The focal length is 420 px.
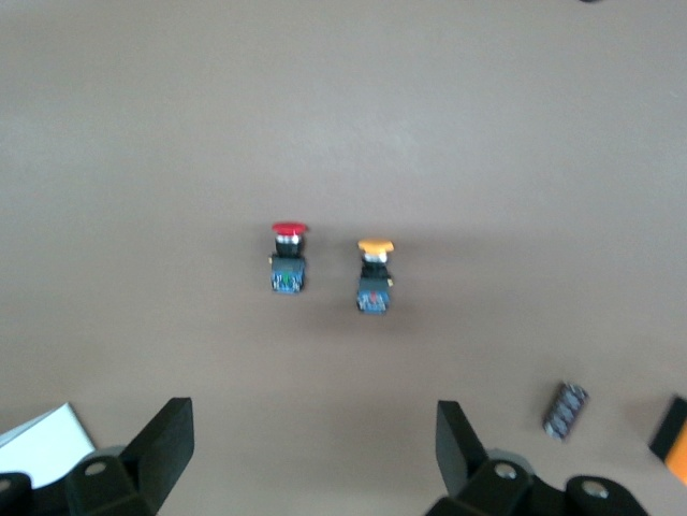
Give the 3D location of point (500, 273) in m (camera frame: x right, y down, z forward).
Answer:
(0.179, 0.016, 0.480)

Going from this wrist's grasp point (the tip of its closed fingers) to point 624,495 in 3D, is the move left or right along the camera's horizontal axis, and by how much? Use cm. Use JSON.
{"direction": "right", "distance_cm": 7.5}

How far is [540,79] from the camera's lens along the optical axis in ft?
1.44

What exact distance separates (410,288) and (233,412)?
28.0cm

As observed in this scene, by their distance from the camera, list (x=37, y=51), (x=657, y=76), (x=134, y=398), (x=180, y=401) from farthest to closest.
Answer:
(x=134, y=398) → (x=37, y=51) → (x=657, y=76) → (x=180, y=401)

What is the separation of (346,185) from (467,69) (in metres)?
0.18

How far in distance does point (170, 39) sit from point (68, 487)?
48.9cm

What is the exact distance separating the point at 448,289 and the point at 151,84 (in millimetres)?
415

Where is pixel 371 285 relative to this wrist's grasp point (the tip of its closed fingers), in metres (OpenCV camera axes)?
(0.039, -0.031, 0.302)

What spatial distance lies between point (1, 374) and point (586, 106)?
796 mm

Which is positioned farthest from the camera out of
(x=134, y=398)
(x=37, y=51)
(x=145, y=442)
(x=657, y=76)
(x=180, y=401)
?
(x=134, y=398)

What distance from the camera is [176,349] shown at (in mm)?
528

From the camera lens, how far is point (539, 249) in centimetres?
47.2

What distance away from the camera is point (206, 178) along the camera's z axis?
48.6 cm

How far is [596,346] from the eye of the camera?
48.7cm

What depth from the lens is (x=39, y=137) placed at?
492 mm

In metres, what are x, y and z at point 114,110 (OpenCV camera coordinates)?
(-0.270, -0.174, 0.480)

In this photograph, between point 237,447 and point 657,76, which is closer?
point 657,76

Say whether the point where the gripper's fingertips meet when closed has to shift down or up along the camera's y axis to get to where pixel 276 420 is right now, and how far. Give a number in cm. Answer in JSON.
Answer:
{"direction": "down", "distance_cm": 14.9}

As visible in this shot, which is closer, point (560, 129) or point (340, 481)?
point (560, 129)

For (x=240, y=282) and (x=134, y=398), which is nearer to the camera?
(x=240, y=282)

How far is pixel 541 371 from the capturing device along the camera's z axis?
49.8cm

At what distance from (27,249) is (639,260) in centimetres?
73.6

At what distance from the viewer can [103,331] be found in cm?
53.2

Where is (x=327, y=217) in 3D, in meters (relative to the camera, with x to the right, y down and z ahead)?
(-0.021, -0.049, 0.484)

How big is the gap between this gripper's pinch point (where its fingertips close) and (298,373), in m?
0.37

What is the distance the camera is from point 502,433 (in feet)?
1.69
